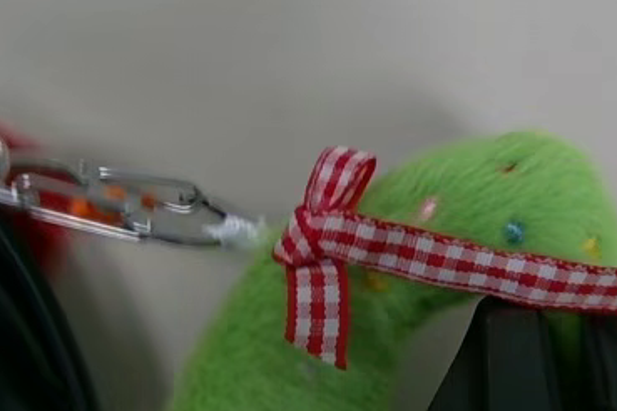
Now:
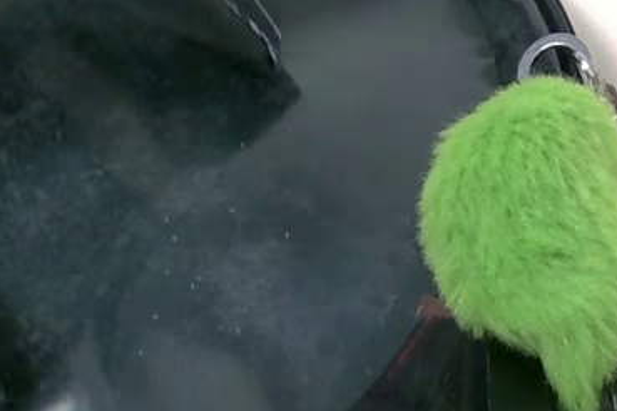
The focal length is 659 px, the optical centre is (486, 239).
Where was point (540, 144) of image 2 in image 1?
moved
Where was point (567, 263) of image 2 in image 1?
moved
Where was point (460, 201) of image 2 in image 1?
moved
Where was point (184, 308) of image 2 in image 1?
out of view
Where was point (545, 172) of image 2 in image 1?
moved
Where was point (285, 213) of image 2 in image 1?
out of view
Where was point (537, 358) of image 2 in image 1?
moved
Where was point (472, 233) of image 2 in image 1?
moved
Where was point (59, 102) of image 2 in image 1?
out of view
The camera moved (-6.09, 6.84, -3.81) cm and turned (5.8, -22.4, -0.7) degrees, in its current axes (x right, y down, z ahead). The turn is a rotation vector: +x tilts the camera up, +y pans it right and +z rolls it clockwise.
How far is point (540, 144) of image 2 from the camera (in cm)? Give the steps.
Match in image 1: it moved, so can't triangulate
Depth by eye ≈ 7.1 cm
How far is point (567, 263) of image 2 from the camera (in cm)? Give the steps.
Match in image 1: it moved, so can't triangulate
Depth by eye ≈ 6.8 cm
